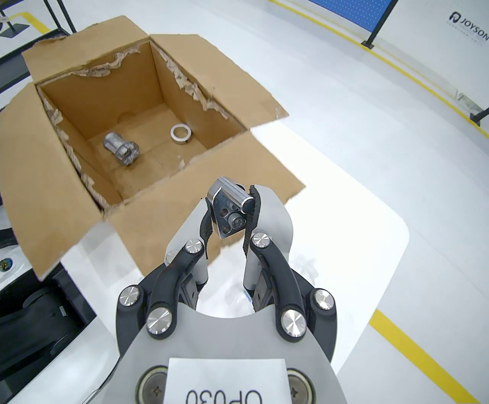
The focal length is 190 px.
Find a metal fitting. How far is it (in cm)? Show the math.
Pixel: (120, 148)
Edges: (108, 133), (134, 159)
Size in the image = sqrt((134 - 108)^2 + (159 - 133)^2) = 37 px
Actual size ≈ 7.7 cm
Depth = focal length * actual size / size in the image = 190 * 7.7 / 37 = 39.5 cm
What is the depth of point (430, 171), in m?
1.33
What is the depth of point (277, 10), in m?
2.08
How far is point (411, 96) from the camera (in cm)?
166.4
